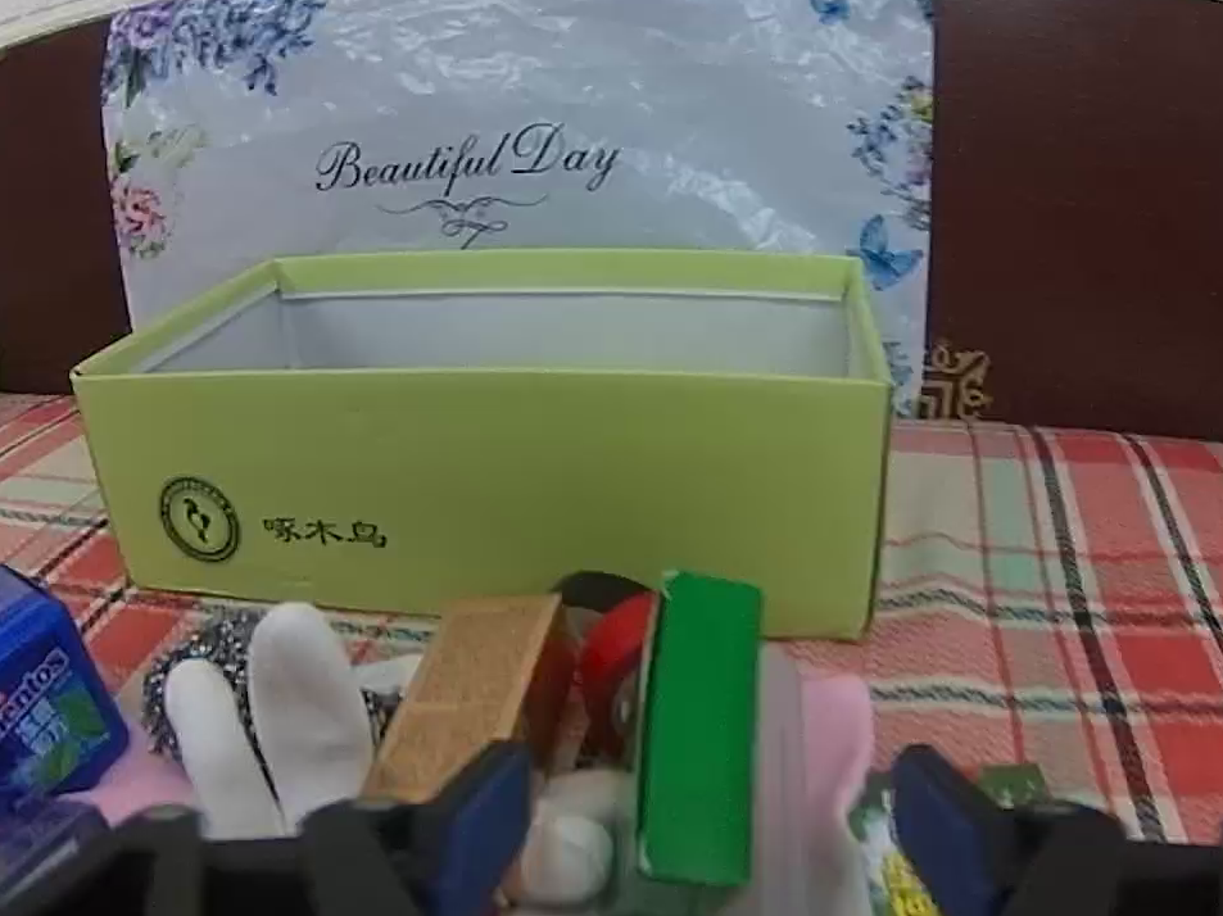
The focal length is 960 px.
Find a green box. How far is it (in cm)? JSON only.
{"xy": [701, 724], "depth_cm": 16.3}
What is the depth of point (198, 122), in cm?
46.2
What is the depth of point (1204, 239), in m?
0.427
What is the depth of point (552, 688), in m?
0.226
